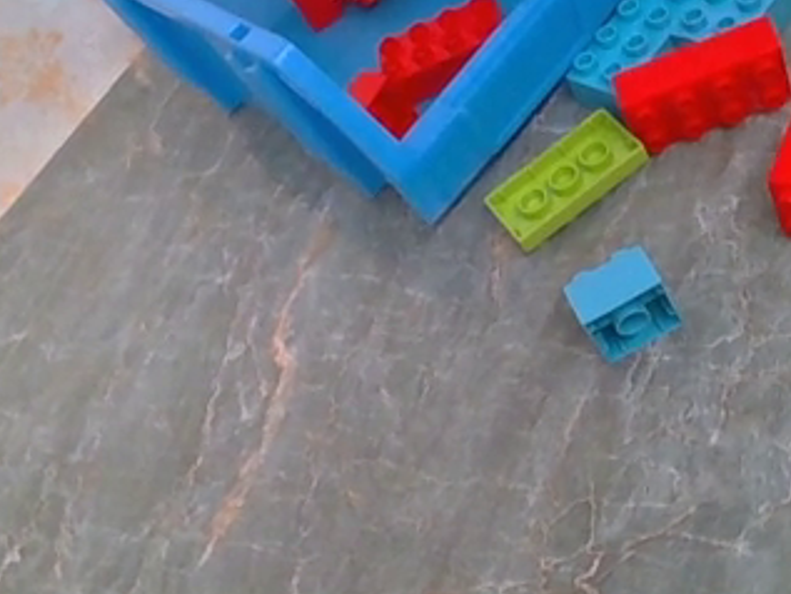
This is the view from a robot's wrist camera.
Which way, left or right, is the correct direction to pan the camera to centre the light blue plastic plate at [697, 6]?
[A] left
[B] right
B
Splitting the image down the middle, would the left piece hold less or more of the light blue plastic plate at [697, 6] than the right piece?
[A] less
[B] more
A
